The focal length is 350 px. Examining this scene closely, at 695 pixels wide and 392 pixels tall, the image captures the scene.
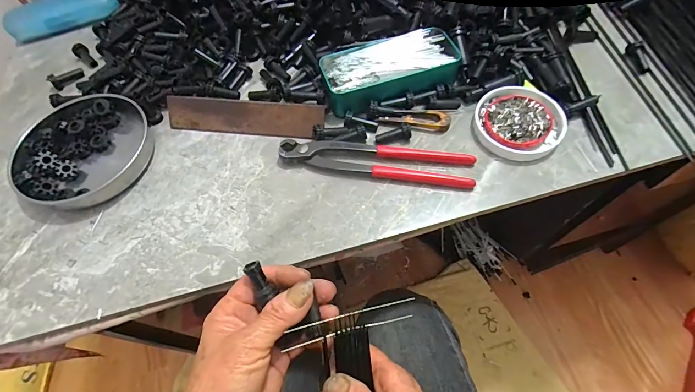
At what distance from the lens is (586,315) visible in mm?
1049

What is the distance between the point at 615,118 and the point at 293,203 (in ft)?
1.178

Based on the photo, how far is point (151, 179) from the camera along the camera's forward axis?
379 millimetres

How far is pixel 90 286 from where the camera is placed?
0.325 meters

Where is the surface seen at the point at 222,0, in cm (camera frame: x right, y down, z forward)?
(-16.4, -25.8, 46.2)

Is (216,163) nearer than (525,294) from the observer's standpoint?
Yes

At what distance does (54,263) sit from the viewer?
0.341 m

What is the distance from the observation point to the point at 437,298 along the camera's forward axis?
103.6cm

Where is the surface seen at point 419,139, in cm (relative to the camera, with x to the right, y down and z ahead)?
(7.9, -6.3, 38.6)

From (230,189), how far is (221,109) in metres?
0.098

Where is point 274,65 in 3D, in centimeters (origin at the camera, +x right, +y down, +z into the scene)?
(-9.2, -16.4, 44.2)

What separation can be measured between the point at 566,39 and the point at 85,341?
4.363ft

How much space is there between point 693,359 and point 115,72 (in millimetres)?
1482

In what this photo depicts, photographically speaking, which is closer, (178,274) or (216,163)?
(178,274)

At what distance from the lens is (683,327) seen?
1.012 m

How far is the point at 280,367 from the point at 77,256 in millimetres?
235

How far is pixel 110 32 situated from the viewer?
0.492m

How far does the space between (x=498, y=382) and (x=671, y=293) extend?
61.1 centimetres

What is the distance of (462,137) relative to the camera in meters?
0.381

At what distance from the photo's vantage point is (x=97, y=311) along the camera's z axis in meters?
0.313

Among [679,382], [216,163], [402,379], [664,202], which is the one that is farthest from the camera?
[679,382]

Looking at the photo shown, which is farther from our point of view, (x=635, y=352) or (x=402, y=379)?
(x=635, y=352)

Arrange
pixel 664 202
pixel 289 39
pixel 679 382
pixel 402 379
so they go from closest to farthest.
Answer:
pixel 402 379, pixel 289 39, pixel 664 202, pixel 679 382
